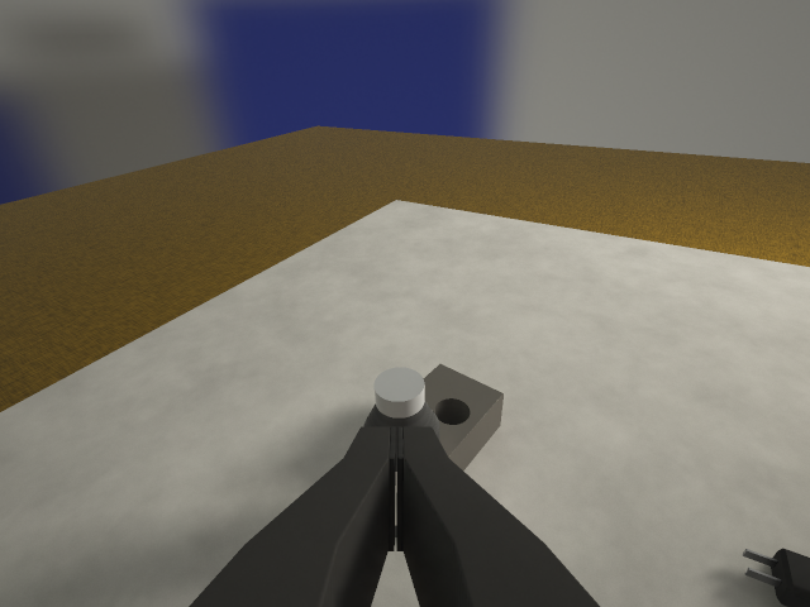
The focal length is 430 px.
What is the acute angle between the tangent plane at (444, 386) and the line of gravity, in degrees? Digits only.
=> 90
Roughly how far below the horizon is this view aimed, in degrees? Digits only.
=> 32
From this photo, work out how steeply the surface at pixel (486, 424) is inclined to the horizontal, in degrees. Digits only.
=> 89
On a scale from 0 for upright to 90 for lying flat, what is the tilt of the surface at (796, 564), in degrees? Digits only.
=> 90
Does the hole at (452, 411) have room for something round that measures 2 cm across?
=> Yes
